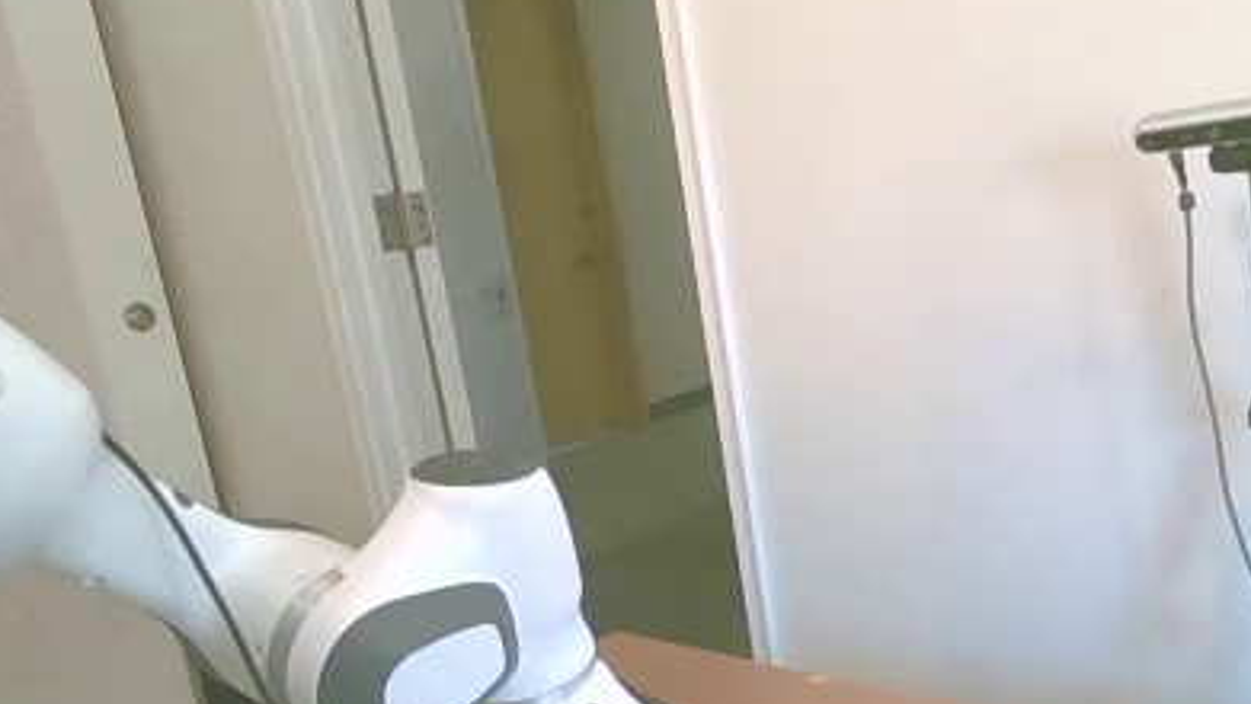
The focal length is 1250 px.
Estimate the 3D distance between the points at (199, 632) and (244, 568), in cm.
4.1
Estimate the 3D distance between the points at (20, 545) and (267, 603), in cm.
16.5
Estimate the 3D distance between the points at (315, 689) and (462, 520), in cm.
10.9
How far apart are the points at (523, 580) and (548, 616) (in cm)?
2.8
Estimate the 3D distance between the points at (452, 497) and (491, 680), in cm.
9.7
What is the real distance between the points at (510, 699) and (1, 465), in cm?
29.8
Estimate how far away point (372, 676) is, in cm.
60.4
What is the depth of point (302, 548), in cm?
67.7
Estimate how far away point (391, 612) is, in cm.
61.4
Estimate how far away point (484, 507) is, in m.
0.65
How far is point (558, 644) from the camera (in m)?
0.70
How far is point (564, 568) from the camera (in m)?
0.69
